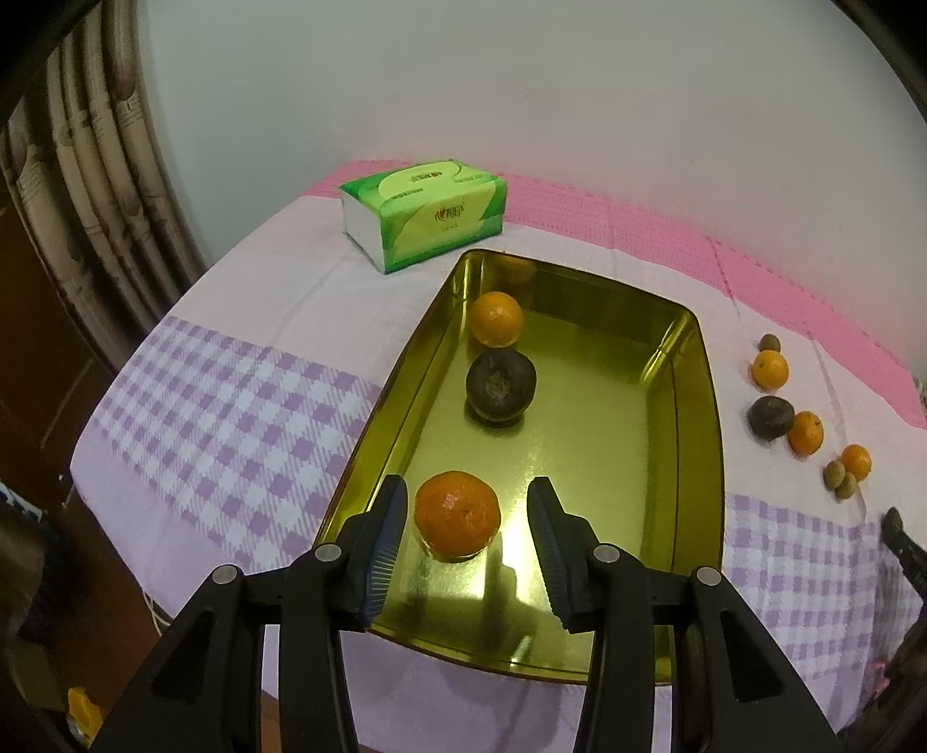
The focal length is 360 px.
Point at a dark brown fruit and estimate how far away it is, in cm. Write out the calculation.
Location: (500, 377)
Edge pixels: (501, 349), (501, 422)
Span in pixels = 422 - 349 = 73 px
True span: about 4.2 cm
Distance = focal length * true span / span in pixels = 360 * 4.2 / 73 = 20.7 cm
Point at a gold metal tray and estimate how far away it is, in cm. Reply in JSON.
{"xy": [623, 427], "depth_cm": 21.4}
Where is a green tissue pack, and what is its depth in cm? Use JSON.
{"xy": [407, 215], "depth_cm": 25.9}
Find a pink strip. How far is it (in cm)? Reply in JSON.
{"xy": [555, 207], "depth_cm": 38.7}
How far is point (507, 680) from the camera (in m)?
0.131
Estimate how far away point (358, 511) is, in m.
0.159
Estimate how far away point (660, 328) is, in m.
0.237
